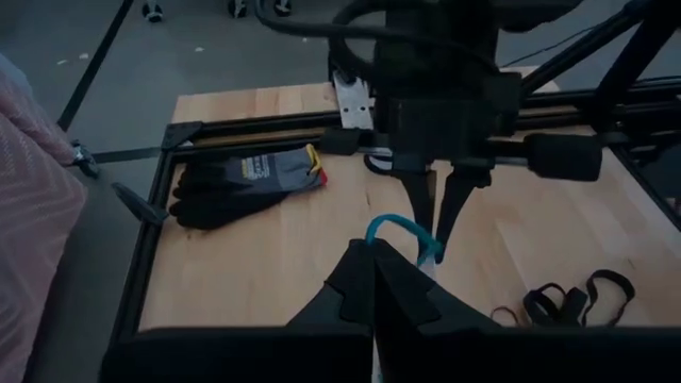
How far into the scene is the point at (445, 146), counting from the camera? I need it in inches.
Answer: ~7.5 in
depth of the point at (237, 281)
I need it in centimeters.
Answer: ~43.7 cm
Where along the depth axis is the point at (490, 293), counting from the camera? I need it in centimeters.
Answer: ~42.1 cm
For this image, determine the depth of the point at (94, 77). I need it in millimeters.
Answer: ~1988 mm
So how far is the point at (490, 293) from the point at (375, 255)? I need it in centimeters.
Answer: ~38.7 cm
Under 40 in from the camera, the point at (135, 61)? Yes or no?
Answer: no
